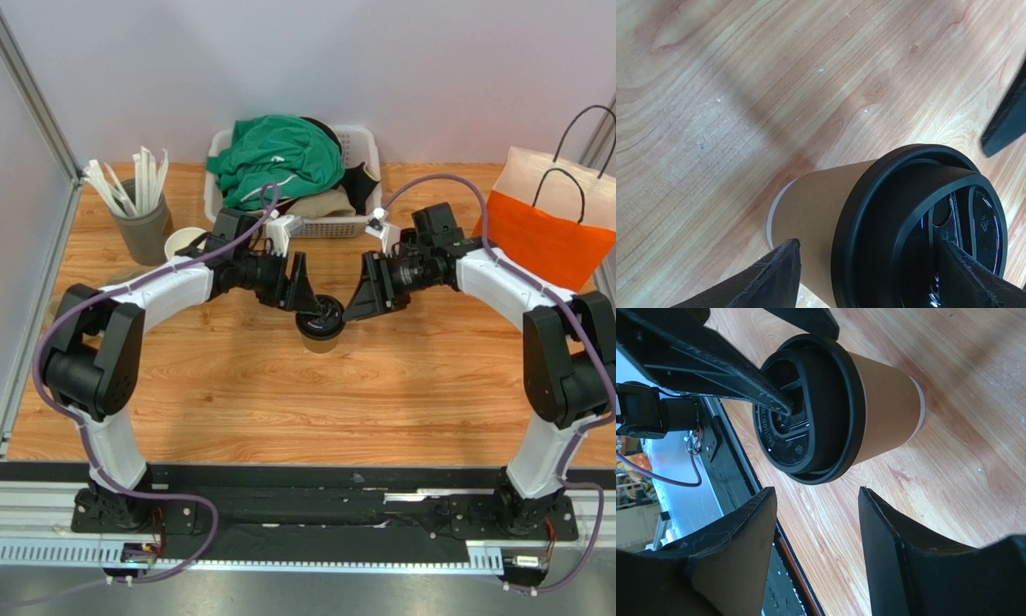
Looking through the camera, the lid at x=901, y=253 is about 13.3 centimetres away.
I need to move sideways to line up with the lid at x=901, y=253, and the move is 1.2 centimetres to the right.
